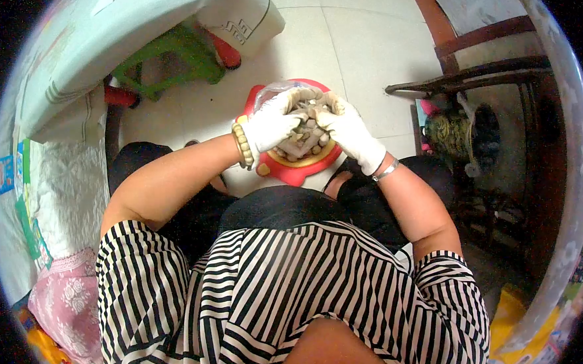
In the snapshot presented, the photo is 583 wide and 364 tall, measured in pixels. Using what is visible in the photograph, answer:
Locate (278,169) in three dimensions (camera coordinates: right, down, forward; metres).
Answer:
(-0.043, -0.040, 0.653)

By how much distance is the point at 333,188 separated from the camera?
66.3 cm

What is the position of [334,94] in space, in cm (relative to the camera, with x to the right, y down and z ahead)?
(7.3, -15.2, 32.2)

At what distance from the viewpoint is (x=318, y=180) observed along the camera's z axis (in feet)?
2.280

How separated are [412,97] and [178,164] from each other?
2.833 feet

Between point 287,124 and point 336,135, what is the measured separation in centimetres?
8.1

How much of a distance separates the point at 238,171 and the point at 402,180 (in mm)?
531

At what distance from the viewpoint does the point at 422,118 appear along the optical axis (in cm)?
67.3

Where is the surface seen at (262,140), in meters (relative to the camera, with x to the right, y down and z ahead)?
(-0.042, -0.060, 0.288)

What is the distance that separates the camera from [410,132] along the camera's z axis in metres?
0.749

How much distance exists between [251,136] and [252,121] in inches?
0.97

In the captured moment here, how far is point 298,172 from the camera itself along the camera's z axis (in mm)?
657

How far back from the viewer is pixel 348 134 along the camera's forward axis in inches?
12.34

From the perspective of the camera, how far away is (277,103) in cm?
29.1

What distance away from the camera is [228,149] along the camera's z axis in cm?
27.3

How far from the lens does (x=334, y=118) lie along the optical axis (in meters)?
0.316
